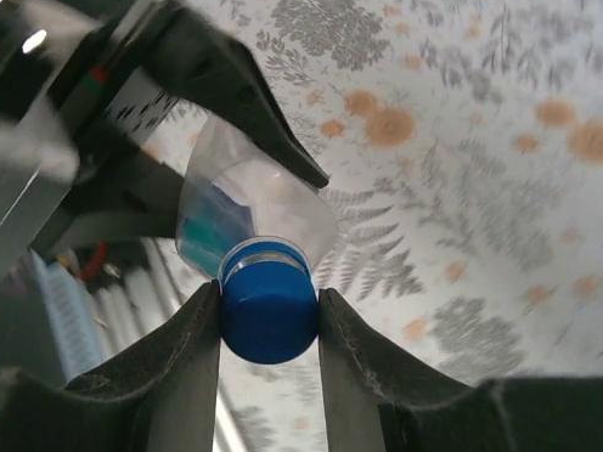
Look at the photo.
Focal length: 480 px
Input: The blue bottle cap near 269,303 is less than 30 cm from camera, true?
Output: yep
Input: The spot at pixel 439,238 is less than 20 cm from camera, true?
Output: nope
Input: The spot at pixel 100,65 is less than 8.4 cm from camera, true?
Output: nope
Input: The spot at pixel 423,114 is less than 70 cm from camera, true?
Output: yep
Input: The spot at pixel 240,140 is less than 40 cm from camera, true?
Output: yep
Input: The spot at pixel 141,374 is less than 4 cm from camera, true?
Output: nope
